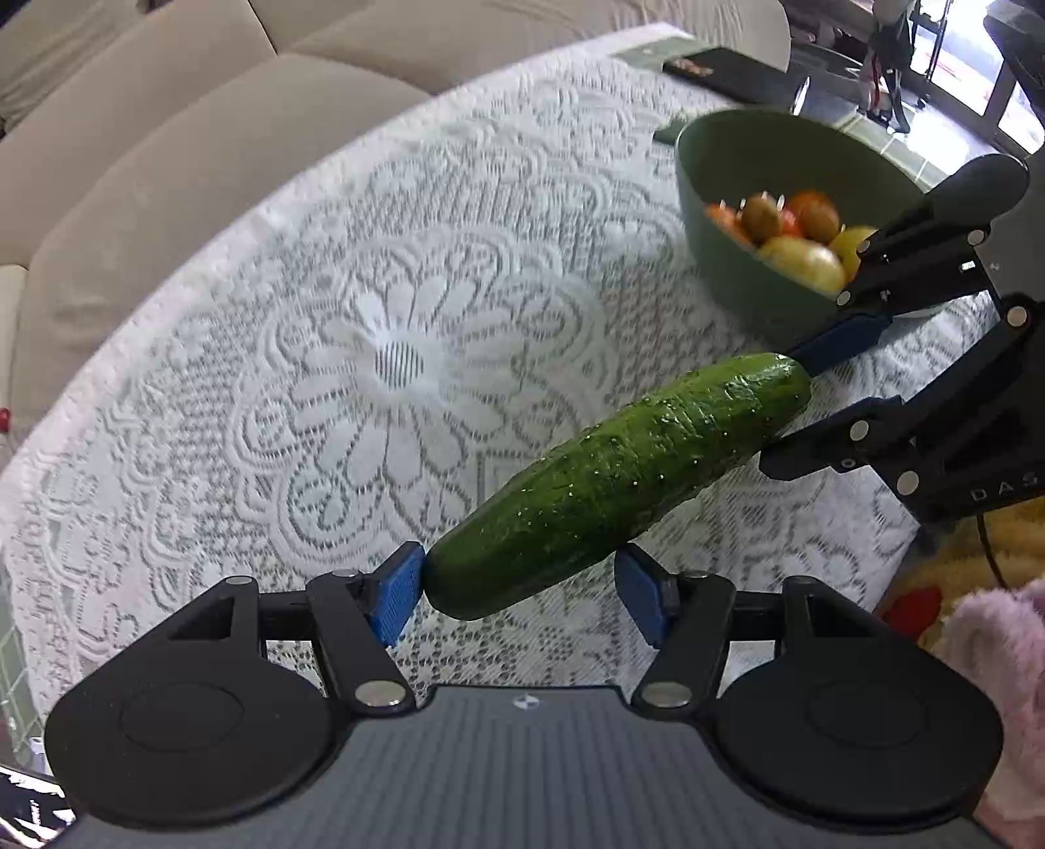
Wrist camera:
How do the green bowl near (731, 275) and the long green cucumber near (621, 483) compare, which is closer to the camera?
the long green cucumber
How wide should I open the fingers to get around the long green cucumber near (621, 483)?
3.6 cm
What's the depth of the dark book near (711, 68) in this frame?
42.3 cm
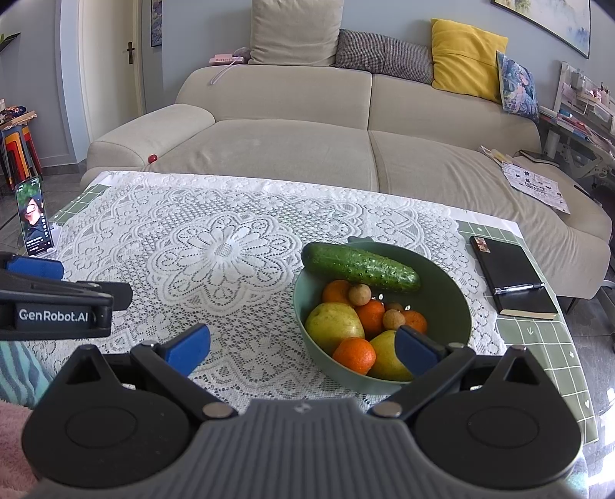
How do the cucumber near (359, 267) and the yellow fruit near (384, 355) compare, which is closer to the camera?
the yellow fruit
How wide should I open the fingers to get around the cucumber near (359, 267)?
3.8 cm
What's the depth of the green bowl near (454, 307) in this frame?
30.5 cm
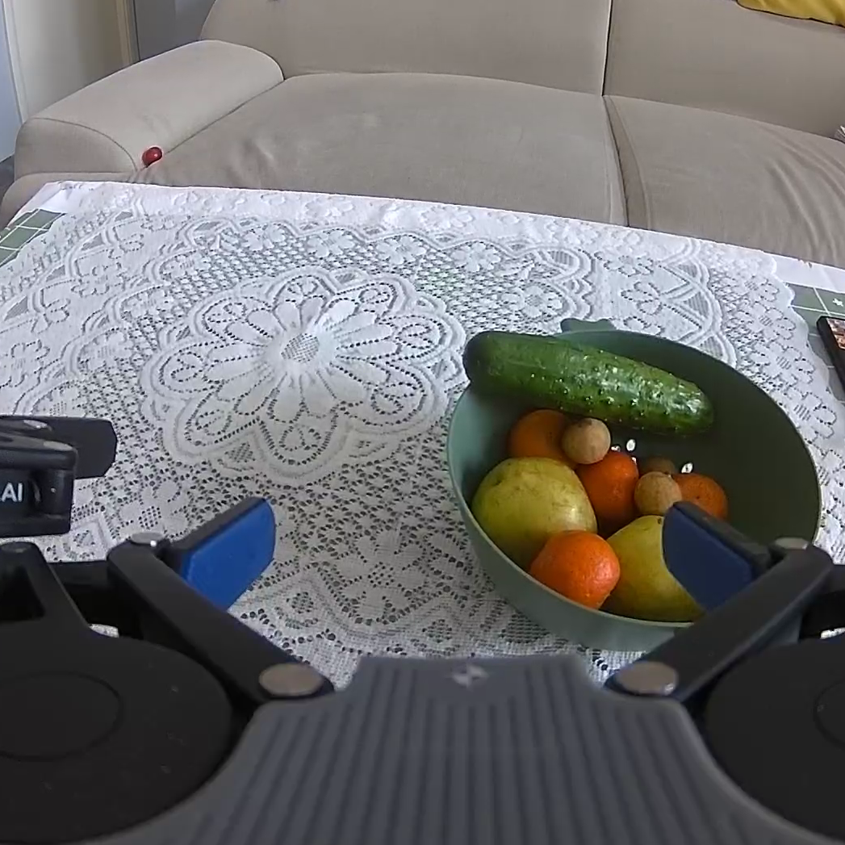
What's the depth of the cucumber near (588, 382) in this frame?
31.7 cm
